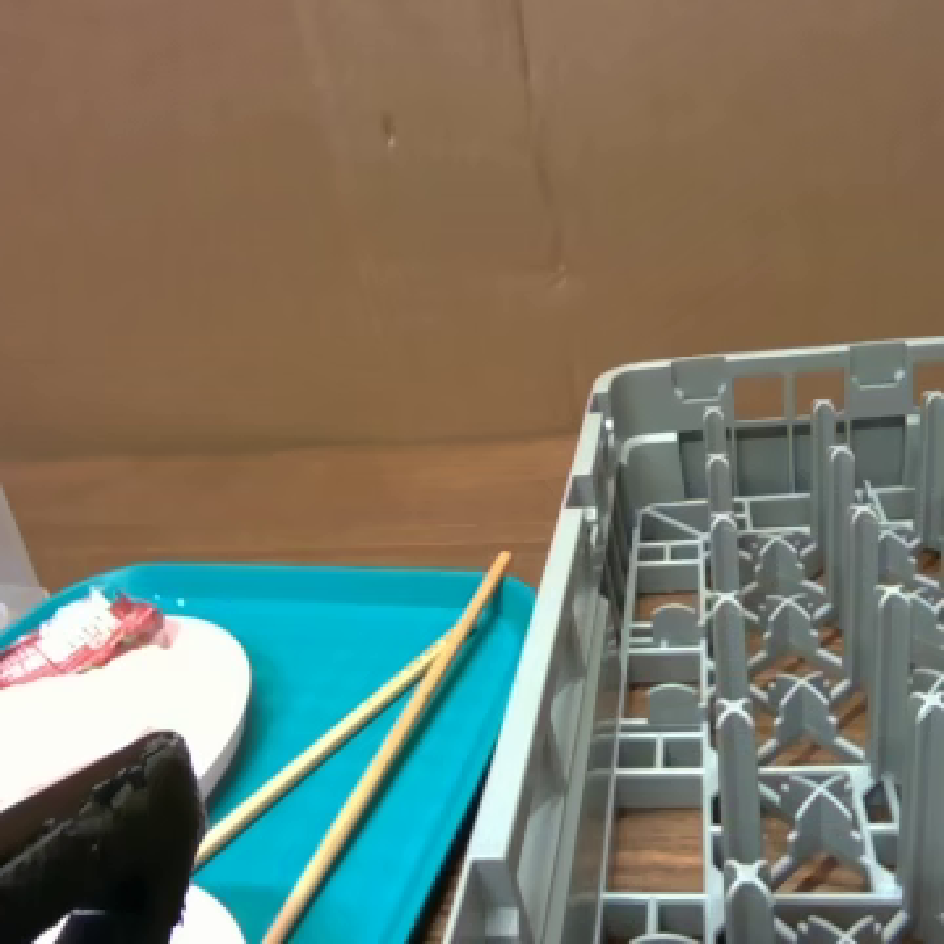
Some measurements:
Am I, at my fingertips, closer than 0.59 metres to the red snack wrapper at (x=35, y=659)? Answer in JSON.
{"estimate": true}
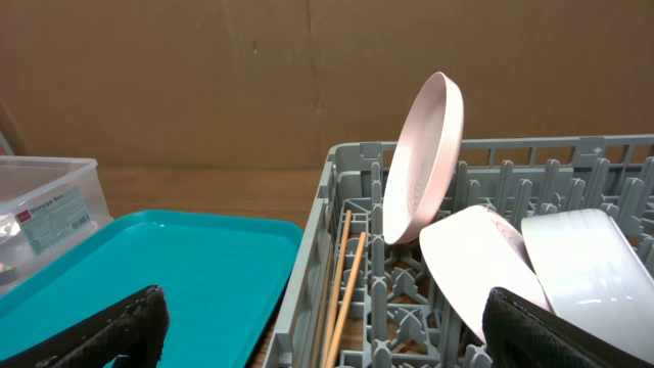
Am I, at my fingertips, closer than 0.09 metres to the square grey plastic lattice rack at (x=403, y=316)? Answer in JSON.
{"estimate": false}
